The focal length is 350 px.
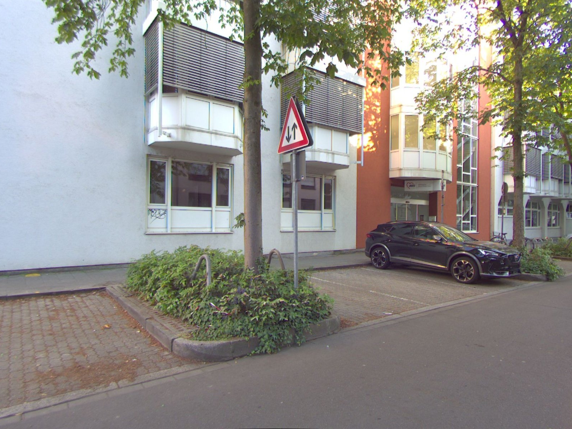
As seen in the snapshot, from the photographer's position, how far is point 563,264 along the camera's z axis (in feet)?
42.2

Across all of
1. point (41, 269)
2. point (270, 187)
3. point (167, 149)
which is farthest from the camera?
point (270, 187)

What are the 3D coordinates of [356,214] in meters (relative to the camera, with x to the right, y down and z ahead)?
(3.10, -0.01, 15.53)

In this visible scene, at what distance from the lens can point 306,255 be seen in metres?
12.7

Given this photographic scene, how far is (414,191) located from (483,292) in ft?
43.9

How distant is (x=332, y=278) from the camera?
29.5ft

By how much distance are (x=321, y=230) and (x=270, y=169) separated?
10.7ft

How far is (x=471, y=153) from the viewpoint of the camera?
22659 mm

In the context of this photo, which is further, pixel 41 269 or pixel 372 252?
pixel 372 252

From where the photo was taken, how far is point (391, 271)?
1035 centimetres

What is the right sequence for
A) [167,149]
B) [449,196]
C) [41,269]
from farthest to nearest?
[449,196]
[167,149]
[41,269]

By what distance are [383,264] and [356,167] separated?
17.9 feet

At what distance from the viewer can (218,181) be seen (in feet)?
46.0

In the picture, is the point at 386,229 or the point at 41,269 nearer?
the point at 41,269

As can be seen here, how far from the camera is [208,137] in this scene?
9.59 metres

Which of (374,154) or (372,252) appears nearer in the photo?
(372,252)

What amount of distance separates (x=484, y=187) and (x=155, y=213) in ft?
69.7

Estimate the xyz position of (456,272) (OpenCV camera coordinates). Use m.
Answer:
(4.50, 1.48, 9.39)

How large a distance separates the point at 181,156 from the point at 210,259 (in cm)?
558

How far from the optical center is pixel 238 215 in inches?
204

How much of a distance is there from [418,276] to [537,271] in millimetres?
3481

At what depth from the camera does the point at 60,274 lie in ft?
26.2

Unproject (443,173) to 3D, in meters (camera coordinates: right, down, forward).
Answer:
(7.58, -1.88, 17.18)
